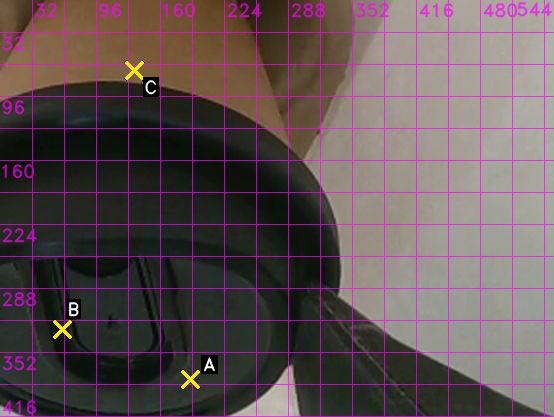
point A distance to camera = 140 millimeters
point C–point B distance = 48 millimeters
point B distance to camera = 131 millimeters
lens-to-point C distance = 133 millimeters
